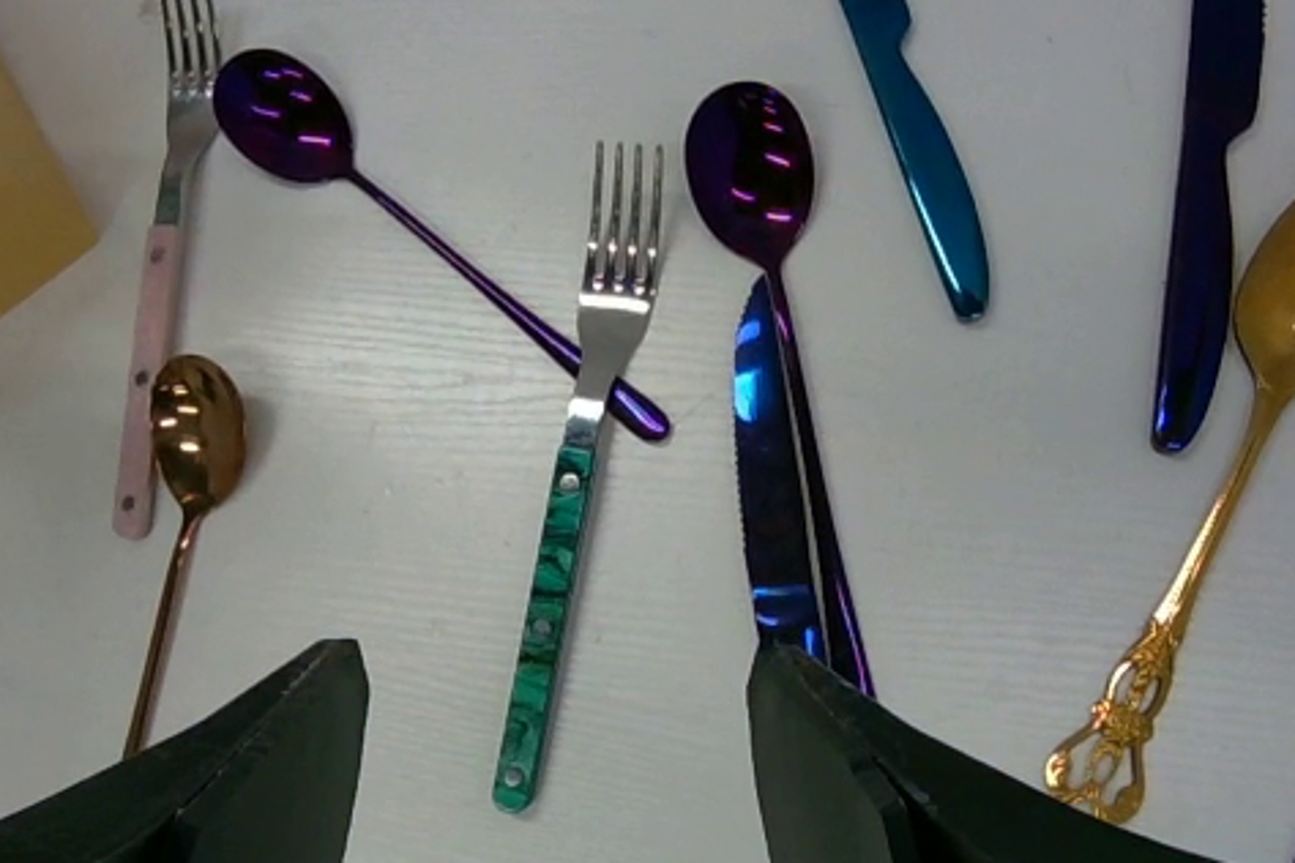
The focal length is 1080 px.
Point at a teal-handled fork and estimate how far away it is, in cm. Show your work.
Position in the image: (618, 293)
Endpoints: (532, 804), (638, 146)
Size in pixels = sqrt((638 - 532)^2 + (804 - 146)^2) = 666 px
Real size: about 21.5 cm
Depth = focal length * real size / size in pixels = 1080 * 21.5 / 666 = 34.9 cm
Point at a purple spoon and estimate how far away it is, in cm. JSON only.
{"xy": [277, 110], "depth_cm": 37.5}
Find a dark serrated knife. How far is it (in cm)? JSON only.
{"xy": [1225, 66], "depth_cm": 31.6}
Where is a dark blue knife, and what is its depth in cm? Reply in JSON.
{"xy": [782, 558], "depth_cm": 32.5}
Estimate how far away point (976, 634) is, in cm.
31.2
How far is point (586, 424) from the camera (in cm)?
34.3
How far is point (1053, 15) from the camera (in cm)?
33.5
